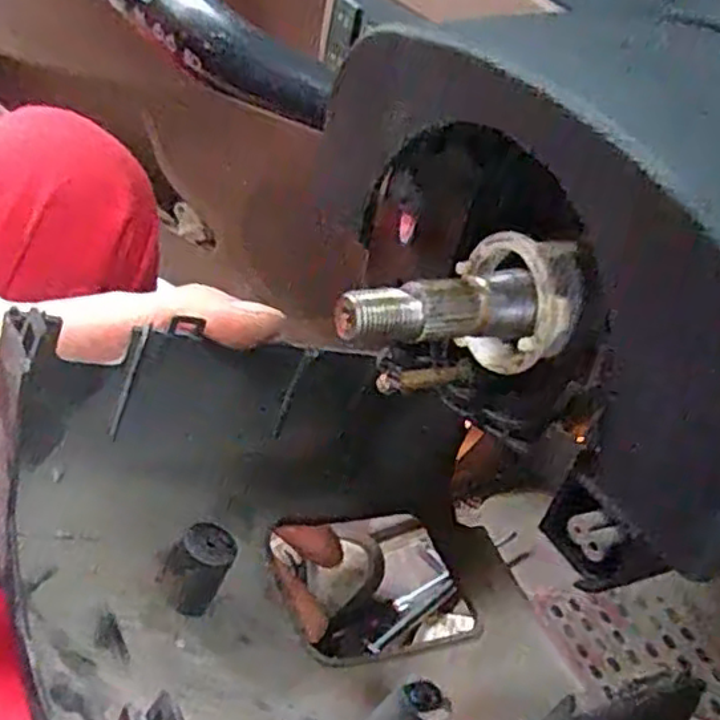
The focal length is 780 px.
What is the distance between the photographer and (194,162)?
0.923m

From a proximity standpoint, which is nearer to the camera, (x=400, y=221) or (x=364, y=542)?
(x=400, y=221)

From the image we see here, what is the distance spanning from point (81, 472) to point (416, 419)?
0.478 feet

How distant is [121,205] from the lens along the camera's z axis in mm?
522

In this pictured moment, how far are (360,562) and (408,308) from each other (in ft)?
1.873

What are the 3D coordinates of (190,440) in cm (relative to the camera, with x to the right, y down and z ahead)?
(-6.8, 3.4, 30.9)

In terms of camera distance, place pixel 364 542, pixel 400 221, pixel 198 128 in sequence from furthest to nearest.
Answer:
pixel 198 128 → pixel 364 542 → pixel 400 221

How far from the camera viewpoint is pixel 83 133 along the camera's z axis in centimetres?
53.7

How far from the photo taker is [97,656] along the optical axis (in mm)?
240

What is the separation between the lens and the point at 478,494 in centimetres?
36.1

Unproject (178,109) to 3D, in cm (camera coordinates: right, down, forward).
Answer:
(-19.9, -26.3, 89.9)

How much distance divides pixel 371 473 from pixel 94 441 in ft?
0.409

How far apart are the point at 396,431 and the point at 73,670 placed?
17.2 centimetres

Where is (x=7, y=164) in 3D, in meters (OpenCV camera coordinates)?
(-0.225, -0.120, 0.514)

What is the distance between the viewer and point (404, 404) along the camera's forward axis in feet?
1.138

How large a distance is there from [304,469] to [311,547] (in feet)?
0.125

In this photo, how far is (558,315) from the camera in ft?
0.620

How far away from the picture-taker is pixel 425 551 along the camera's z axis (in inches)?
31.92

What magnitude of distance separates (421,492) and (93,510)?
0.494 feet

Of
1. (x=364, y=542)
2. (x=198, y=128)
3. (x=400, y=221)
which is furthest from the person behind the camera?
(x=198, y=128)

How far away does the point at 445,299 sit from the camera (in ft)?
0.615
